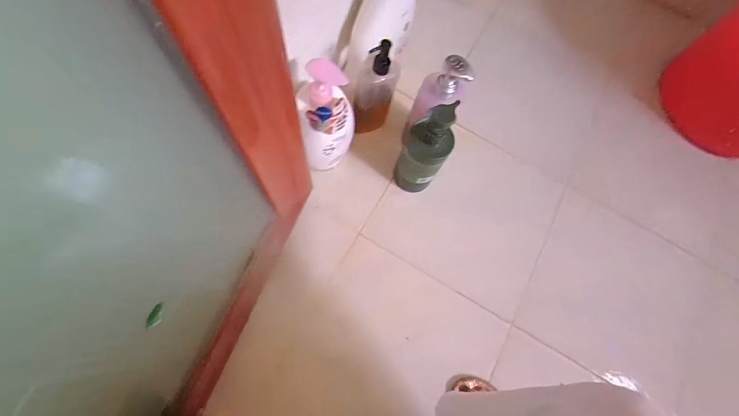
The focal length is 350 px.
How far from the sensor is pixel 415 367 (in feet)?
1.83

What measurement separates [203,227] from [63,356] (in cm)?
23.0

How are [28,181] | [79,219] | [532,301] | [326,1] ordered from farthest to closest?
1. [532,301]
2. [326,1]
3. [79,219]
4. [28,181]

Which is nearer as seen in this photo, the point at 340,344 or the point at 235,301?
the point at 235,301

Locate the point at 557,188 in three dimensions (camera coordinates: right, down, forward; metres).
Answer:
(0.361, -0.038, 0.675)

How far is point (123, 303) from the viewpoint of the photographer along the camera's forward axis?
50.2 centimetres

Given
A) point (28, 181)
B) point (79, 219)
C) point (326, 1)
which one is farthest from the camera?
point (326, 1)

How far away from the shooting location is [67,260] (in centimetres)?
45.6

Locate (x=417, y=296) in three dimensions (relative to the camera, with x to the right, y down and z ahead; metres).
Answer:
(0.078, 0.144, 0.573)

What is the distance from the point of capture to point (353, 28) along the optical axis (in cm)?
56.5

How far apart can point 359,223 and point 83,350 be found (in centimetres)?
41.7

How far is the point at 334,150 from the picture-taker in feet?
1.85

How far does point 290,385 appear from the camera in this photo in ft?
1.83

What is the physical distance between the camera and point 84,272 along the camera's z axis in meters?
0.47

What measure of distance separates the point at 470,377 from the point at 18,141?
2.220 ft

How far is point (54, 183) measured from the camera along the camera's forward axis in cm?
44.8

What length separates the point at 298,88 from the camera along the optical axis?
51.2 cm

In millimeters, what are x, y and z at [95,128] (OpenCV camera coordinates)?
(-381, -110, 489)

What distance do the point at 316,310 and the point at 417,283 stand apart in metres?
0.18

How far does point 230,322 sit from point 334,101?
330 mm

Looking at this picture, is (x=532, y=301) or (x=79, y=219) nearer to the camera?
(x=79, y=219)

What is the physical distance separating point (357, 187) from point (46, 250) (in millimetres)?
450

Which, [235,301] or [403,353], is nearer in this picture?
[235,301]
